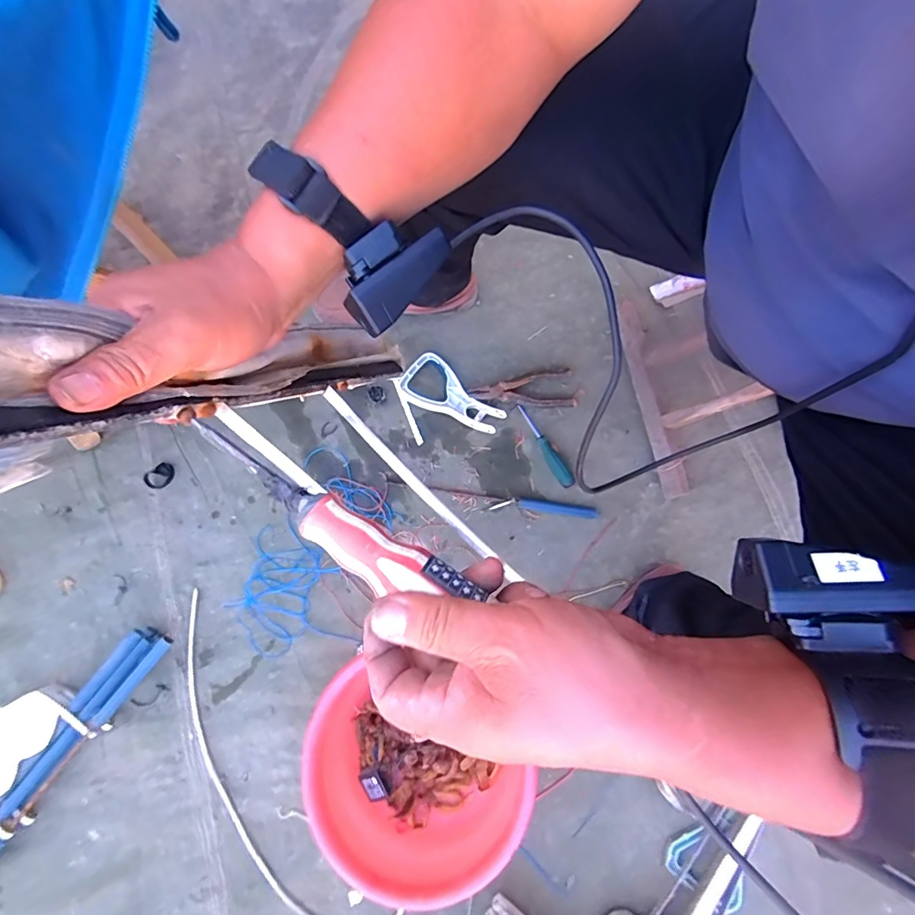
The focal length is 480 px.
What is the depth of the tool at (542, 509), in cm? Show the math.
Edges: (490, 504), (598, 512)
Real size across the view: about 16.2 cm
Apparent size = sqrt((598 - 490)^2 + (512 - 504)^2) = 108 px
Depth = focal length * real size / apparent size = 480 * 16.2 / 108 = 72.0 cm
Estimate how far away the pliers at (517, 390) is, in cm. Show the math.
Edges: (470, 395), (576, 395)
Real size across the view: about 16.3 cm
Apparent size = 576 - 470 = 106 px
Depth = focal length * real size / apparent size = 480 * 16.3 / 106 = 73.8 cm
